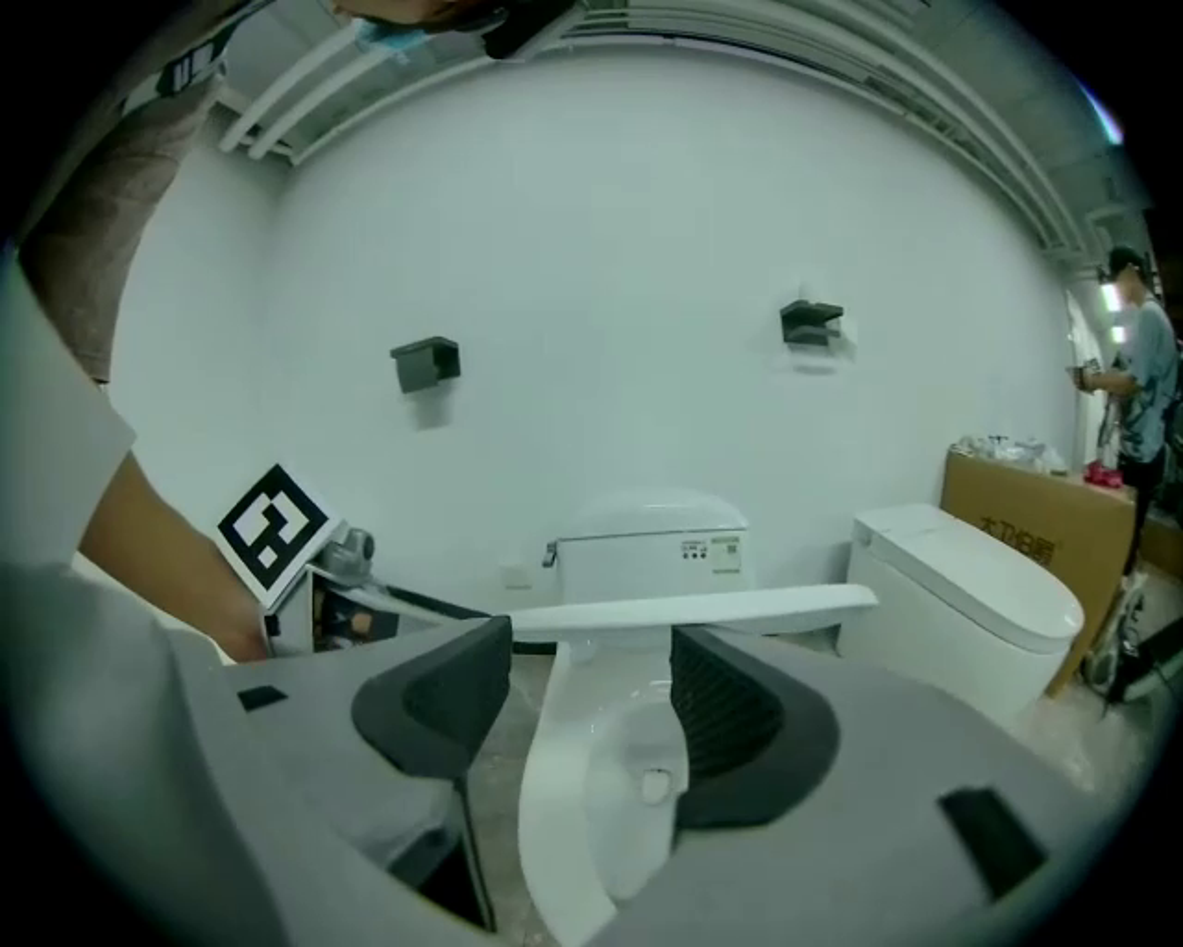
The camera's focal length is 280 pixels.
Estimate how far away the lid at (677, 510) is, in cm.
53.7
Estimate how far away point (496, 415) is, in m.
0.790
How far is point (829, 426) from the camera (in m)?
0.718
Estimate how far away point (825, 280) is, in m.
0.626
